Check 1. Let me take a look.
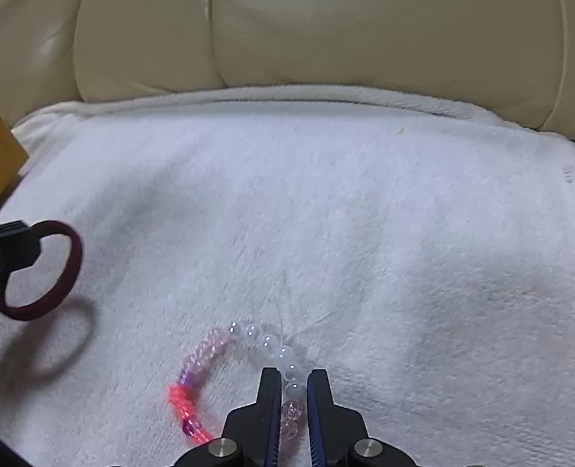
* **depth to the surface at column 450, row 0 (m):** 0.203
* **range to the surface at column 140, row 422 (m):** 0.115
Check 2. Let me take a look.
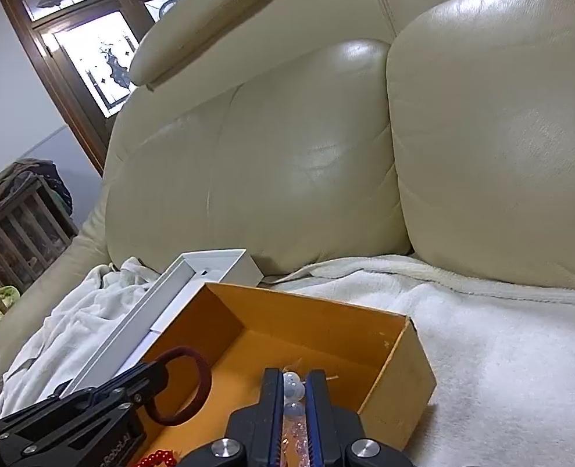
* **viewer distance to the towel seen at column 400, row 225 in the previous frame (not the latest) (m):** 0.164
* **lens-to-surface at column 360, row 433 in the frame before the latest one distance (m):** 0.079
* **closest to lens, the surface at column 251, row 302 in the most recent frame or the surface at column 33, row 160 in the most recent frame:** surface at column 251, row 302 in the most recent frame
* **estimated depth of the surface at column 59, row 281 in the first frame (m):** 0.150
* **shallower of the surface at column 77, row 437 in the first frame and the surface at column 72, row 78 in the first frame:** surface at column 77, row 437 in the first frame
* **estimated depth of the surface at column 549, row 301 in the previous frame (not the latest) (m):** 0.124
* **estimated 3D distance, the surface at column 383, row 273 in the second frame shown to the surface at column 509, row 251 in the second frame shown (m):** 0.119
